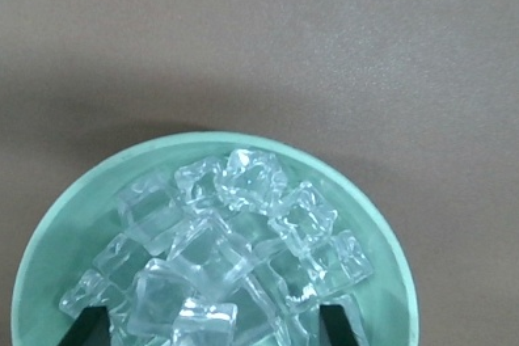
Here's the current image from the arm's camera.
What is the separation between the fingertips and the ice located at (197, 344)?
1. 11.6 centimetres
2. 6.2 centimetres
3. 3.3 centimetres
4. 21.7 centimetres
3
